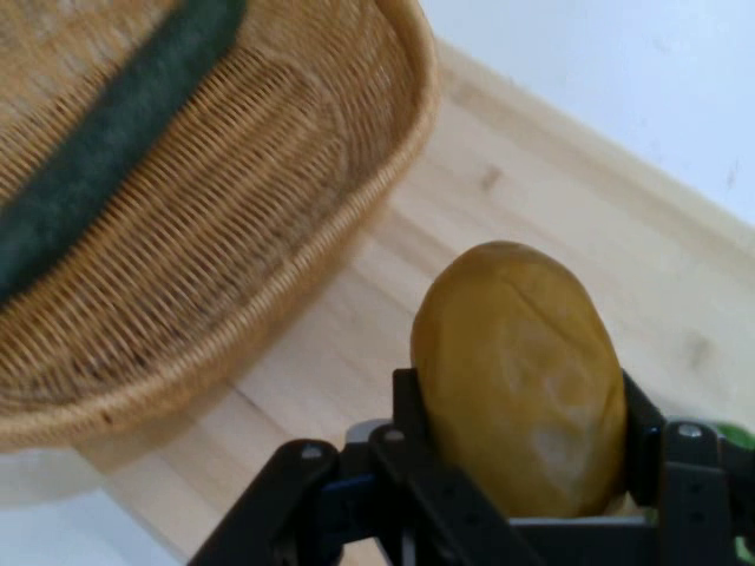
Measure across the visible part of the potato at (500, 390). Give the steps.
Physical span ≈ 4.4 cm
Edges: (427, 414), (616, 354)
Span in pixels = sqrt((616 - 427)^2 + (414 - 354)^2) = 198 px
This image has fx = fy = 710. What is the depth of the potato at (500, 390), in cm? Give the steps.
Depth = focal length * physical span / span in pixels = 710 * 4.4 / 198 = 15.8 cm
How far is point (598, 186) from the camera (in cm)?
44.5
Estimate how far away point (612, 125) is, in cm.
47.9
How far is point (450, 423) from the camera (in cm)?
15.2
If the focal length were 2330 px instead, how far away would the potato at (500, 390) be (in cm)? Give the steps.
Depth = focal length * physical span / span in pixels = 2330 * 4.4 / 198 = 51.8 cm
